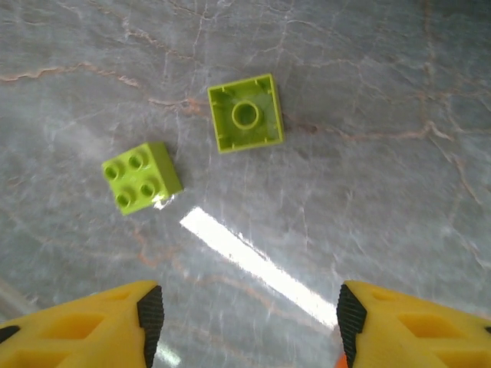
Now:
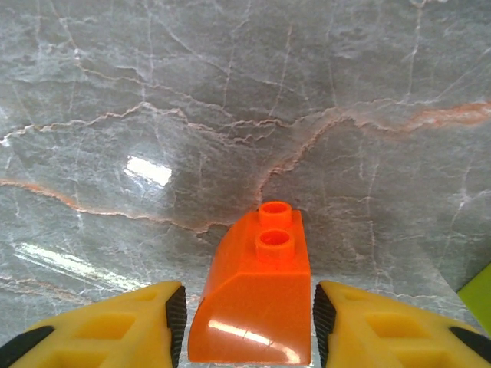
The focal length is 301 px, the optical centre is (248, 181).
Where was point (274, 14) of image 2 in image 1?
[412, 252]
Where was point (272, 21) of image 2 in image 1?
[411, 254]
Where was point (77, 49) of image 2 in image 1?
[307, 238]
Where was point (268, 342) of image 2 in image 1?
out of view
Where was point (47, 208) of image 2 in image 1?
[252, 304]
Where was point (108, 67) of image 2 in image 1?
[320, 250]
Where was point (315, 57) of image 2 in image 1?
[428, 275]
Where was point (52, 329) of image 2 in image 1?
on the gripper
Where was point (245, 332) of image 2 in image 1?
out of view
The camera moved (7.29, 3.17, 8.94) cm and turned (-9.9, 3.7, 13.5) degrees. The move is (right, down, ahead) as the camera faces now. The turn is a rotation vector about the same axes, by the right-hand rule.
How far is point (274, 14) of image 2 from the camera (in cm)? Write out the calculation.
In image 1: (412, 252)
Lens distortion: small
With the camera's turn undone = (412, 252) rotated by (9.9, -3.7, -13.5) degrees = (391, 162)
Shift in y = 162 − 14 = 148 px
Pixels from centre = 162 − 181 = -19 px
Depth = (focal length × move down − pixels from centre × move ahead) / shift = (301 × 3.17 − (-19) × 8.94) / 148 = (954.17 − (-169.86)) / 148 = 1124.03 / 148 = 7.6 cm
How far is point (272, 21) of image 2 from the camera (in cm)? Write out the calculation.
In image 1: (411, 254)
Lens distortion: small
With the camera's turn undone = (411, 254) rotated by (9.9, -3.7, -13.5) degrees = (390, 164)
Shift in y = 164 − 21 = 143 px
Pixels from centre = 164 − 181 = -17 px
Depth = (focal length × move down − pixels from centre × move ahead) / shift = (301 × 3.17 − (-17) × 8.94) / 143 = (954.17 − (-151.98)) / 143 = 1106.15 / 143 = 7.7 cm
